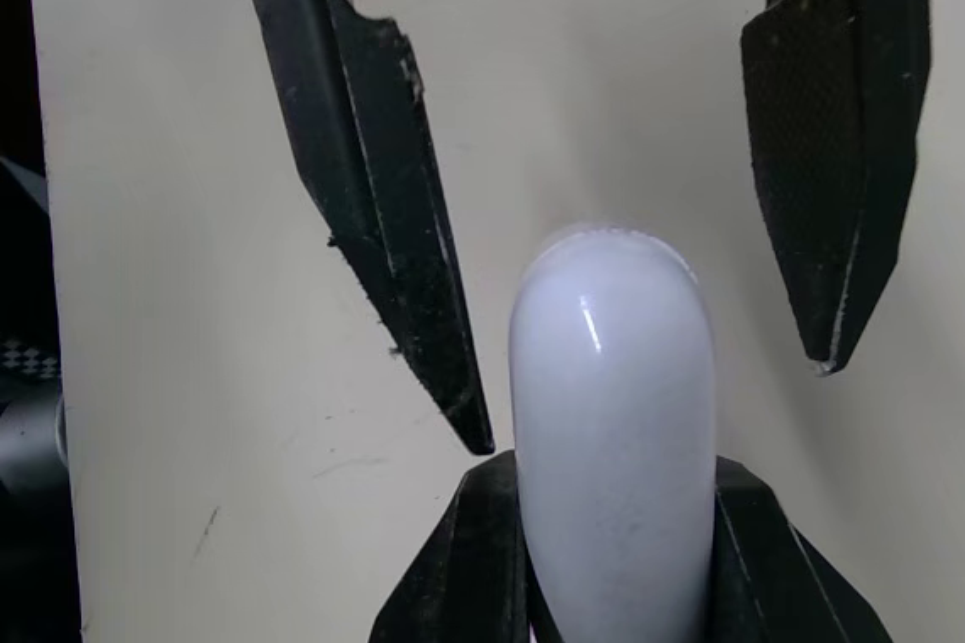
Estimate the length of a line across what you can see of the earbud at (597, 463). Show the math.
Actual size: about 2.0 cm
Edge pixels: (517, 466), (713, 459)
Size in pixels = sqrt((713 - 517)^2 + (466 - 459)^2) = 196 px
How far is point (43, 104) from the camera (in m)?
0.261
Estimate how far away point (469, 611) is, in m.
0.063
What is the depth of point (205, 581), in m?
0.202
